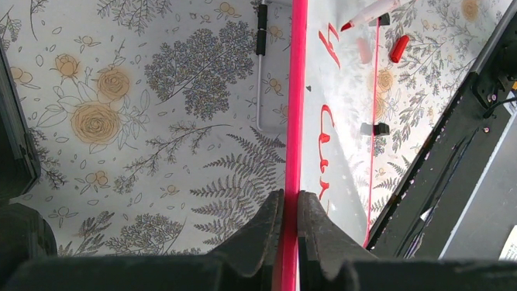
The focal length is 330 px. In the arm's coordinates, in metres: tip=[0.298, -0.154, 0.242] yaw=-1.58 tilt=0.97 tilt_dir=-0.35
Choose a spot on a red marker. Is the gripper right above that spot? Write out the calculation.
Red marker: at (395, 57)
Spot straight below the gripper: (203, 179)
Offset right in the picture ≈ 0.257 m
Offset up in the picture ≈ 0.167 m
Picture right, in the arm's axes = (cos(yaw), sin(yaw)) = (cos(-1.58), sin(-1.58)) = (-0.009, -1.000)
Picture up, in the arm's axes = (-sin(yaw), cos(yaw)) = (1.000, -0.009)
Move = offset right × picture right + offset up × picture up = 0.257 × (-0.009, -1.000) + 0.167 × (1.000, -0.009) = (0.165, -0.259) m
New position = tip + move = (0.298, -0.154) + (0.165, -0.259) = (0.463, -0.413) m
Distance to move = √(0.165² + (-0.259)²) = 0.307 m
Lined up (within 0.02 m)? 0.307 ≥ 0.02, so no
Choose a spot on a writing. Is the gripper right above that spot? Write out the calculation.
Writing: at (331, 28)
Spot straight below the gripper: (203, 179)
Offset right in the picture ≈ 0.038 m
Offset up in the picture ≈ 0.097 m
Picture right, in the arm's axes = (cos(yaw), sin(yaw)) = (cos(-1.58), sin(-1.58)) = (-0.009, -1.000)
Picture up, in the arm's axes = (-sin(yaw), cos(yaw)) = (1.000, -0.009)
Move = offset right × picture right + offset up × picture up = 0.038 × (-0.009, -1.000) + 0.097 × (1.000, -0.009) = (0.097, -0.039) m
New position = tip + move = (0.298, -0.154) + (0.097, -0.039) = (0.395, -0.193) m
Distance to move = √(0.097² + (-0.039)²) = 0.105 m
Lined up (within 0.02 m)? 0.105 ≥ 0.02, so no
